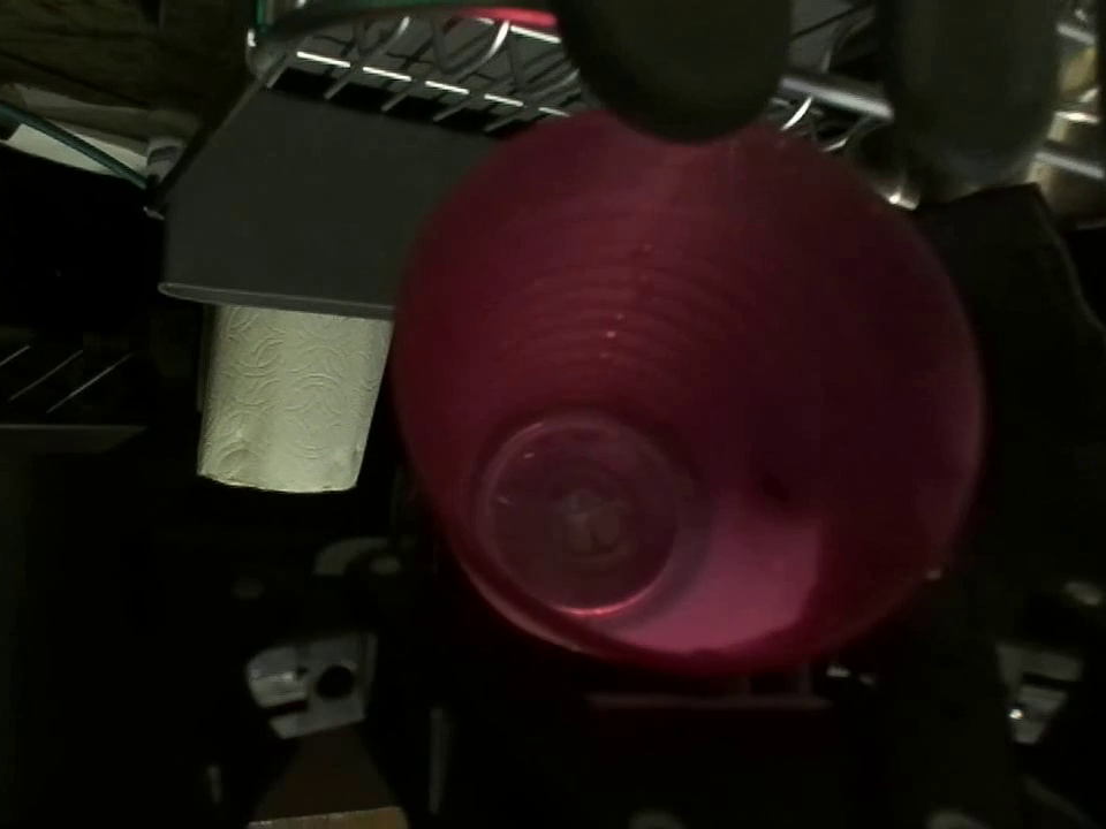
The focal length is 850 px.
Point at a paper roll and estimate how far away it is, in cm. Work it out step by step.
Pixel: (297, 364)
Edges: (204, 393), (374, 410)
Span in pixels = √((374 − 204)² + (410 − 393)²) = 171 px
Physical span ≈ 13.1 cm
Distance from the camera = focal length × physical span ÷ span in pixels = 850 × 13.1 ÷ 171 = 65.1 cm
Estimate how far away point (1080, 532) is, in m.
0.32
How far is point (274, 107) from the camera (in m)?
0.44
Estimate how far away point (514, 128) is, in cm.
48.5
